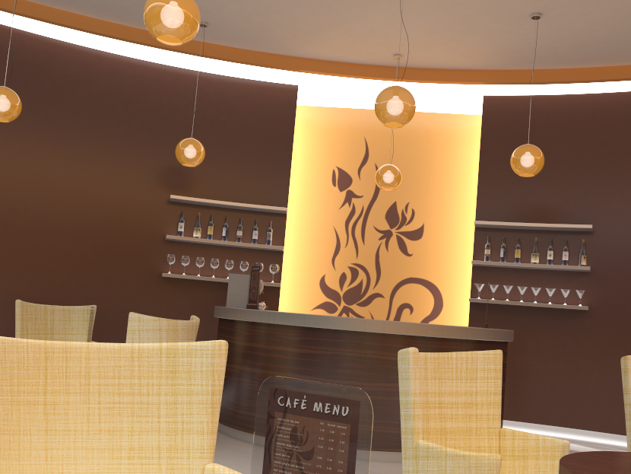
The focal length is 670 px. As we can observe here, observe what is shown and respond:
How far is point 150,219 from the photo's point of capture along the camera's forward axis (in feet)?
25.2

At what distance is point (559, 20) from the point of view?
247 inches

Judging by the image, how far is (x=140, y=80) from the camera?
7772mm

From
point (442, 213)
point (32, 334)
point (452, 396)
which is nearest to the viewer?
point (452, 396)

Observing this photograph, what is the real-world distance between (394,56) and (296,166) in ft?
6.77

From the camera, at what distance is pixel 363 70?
7.81m

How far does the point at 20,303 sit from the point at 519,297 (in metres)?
5.11

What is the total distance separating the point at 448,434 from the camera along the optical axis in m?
2.90

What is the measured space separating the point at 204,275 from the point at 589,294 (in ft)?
14.1

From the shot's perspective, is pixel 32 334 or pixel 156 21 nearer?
pixel 156 21

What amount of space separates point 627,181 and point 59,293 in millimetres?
6209

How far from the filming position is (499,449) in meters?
2.91

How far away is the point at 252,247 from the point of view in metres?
7.78

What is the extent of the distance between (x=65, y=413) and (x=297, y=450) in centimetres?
106

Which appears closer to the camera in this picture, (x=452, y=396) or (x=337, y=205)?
(x=452, y=396)

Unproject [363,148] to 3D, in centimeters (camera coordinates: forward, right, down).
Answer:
(876, 63, -114)

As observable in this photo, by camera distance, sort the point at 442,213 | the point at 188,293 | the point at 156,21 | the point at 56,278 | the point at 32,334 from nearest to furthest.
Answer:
the point at 156,21 → the point at 32,334 → the point at 56,278 → the point at 188,293 → the point at 442,213

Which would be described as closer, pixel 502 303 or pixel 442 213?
pixel 502 303

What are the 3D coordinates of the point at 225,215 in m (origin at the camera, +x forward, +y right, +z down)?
(7.90, -1.04, -0.25)

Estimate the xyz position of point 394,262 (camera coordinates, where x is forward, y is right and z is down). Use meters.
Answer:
(8.53, 1.00, 0.33)

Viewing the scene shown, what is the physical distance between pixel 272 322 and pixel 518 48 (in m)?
3.90

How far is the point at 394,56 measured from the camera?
7.46 metres

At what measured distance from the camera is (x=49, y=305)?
6535mm
